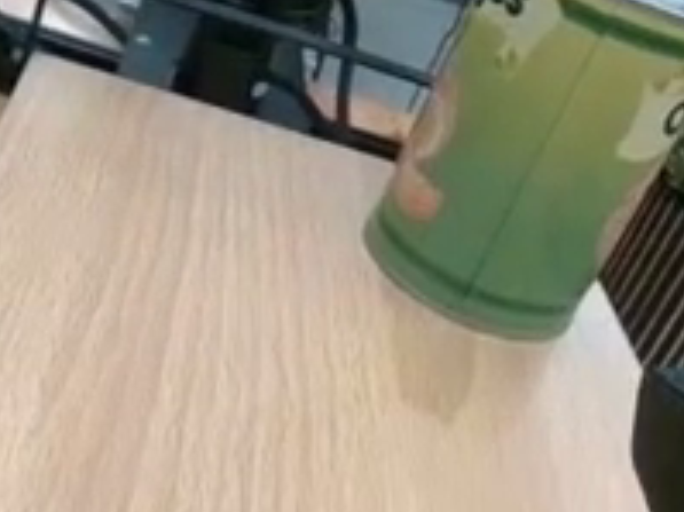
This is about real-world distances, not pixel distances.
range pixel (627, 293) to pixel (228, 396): 15 inches
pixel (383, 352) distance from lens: 11 inches
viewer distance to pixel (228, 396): 10 inches
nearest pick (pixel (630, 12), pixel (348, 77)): pixel (630, 12)
